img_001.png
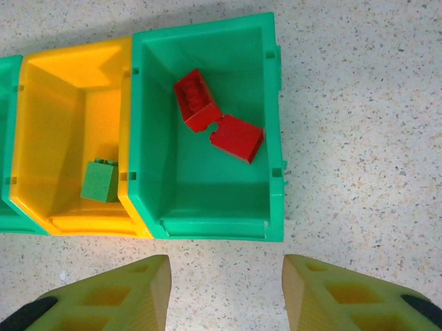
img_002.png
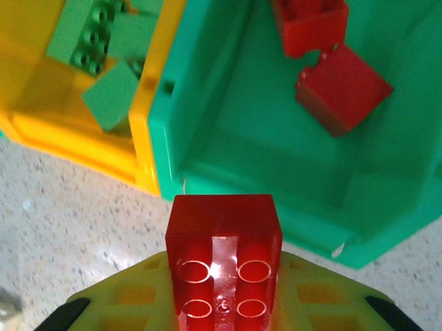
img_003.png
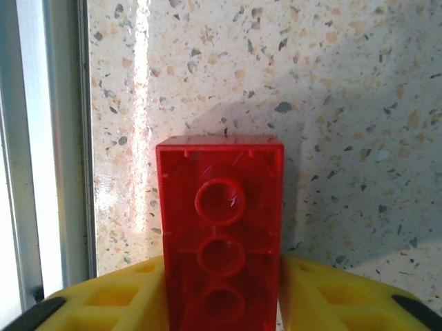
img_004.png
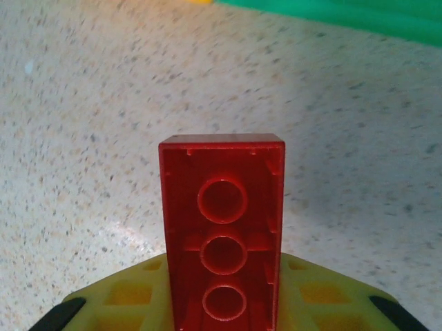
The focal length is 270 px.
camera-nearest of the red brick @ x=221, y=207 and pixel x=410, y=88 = red brick @ x=221, y=207
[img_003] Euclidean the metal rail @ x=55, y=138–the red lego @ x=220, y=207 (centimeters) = 6.3
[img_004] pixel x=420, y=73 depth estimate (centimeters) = 13.3
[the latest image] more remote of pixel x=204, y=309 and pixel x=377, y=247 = pixel x=377, y=247
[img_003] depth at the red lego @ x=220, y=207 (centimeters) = 7.6
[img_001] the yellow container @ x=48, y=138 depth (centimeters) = 27.4
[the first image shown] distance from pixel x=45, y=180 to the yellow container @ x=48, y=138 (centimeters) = 4.3
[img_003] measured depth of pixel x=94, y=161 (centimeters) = 9.3
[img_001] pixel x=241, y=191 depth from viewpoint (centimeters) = 27.2
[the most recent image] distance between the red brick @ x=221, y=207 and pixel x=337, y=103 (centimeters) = 10.2
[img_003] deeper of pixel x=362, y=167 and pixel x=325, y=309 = pixel x=362, y=167
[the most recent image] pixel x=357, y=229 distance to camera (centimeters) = 14.2
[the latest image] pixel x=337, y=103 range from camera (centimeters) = 14.3
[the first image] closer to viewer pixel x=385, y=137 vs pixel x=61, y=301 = pixel x=61, y=301
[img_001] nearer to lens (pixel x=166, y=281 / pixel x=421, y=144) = pixel x=166, y=281
